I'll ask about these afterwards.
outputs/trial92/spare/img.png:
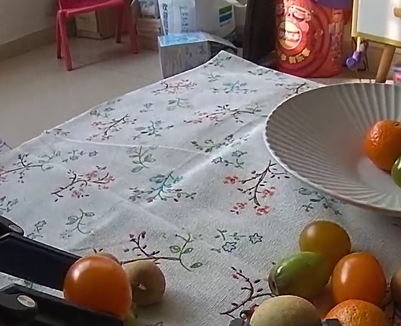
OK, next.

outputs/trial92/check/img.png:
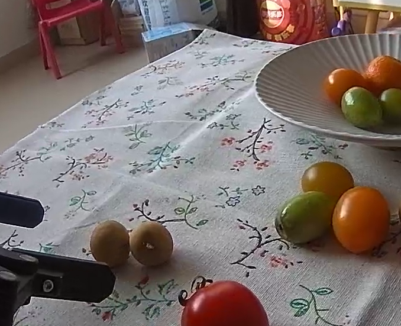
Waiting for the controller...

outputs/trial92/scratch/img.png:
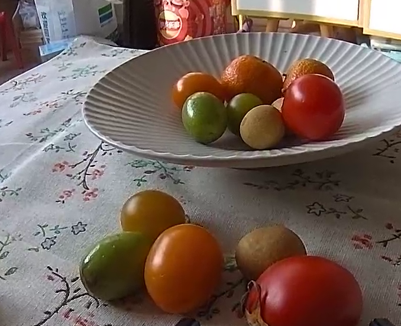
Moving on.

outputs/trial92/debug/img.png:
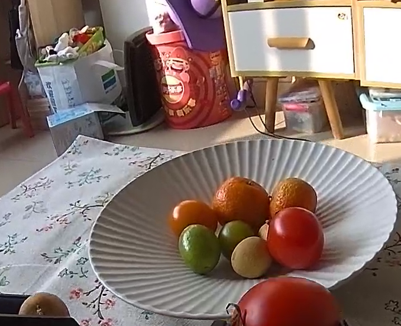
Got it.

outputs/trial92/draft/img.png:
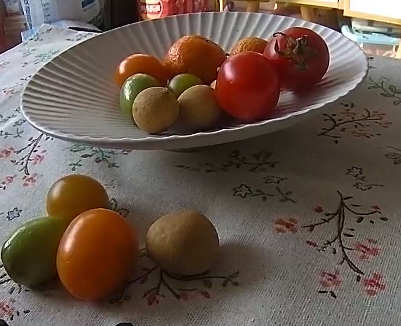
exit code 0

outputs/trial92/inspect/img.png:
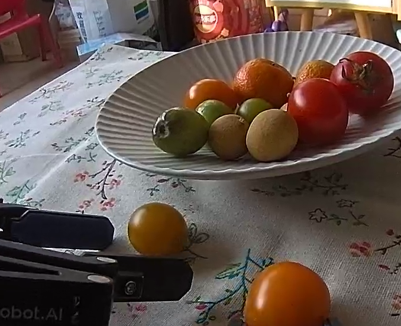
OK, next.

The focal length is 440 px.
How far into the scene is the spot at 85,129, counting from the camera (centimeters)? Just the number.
37.1
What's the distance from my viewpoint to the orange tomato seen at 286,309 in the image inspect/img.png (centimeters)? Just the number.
12.7
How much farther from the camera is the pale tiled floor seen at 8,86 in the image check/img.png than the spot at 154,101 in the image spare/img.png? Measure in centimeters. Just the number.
147.6
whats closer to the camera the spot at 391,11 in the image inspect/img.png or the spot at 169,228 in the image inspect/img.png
spot at 169,228 in the image inspect/img.png
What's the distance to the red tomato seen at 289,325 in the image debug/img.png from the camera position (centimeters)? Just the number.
12.2
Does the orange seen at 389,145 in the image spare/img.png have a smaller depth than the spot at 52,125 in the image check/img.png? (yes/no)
Yes
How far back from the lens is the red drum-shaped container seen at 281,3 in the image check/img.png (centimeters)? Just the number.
139.3
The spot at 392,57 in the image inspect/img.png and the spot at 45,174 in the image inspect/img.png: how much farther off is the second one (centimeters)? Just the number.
4.2
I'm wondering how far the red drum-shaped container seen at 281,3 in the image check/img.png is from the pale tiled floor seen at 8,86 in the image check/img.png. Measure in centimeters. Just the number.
133.1
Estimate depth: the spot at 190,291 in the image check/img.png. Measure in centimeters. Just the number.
22.4
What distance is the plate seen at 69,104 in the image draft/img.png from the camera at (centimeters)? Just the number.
26.1
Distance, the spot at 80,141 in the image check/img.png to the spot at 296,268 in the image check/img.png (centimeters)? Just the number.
26.6
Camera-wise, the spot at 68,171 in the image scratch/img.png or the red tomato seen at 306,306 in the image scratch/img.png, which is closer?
red tomato seen at 306,306 in the image scratch/img.png
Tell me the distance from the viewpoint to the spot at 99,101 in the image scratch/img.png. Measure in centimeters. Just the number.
27.6
